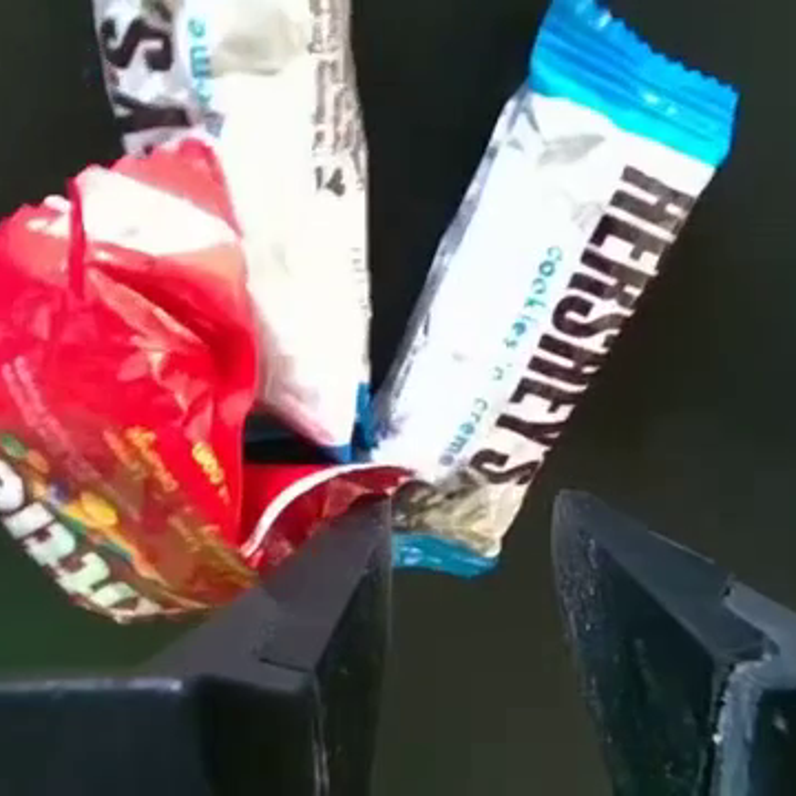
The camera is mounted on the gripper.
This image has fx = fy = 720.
If this photo were mirrored horizontally, would the red packet at (69, 410) appear to the right or left of the blue-and-white bar at (545, 310)?
Right.

To tow the blue-and-white bar at (545, 310) toward the nearer side edge of the picture, do you pull it left?
No.

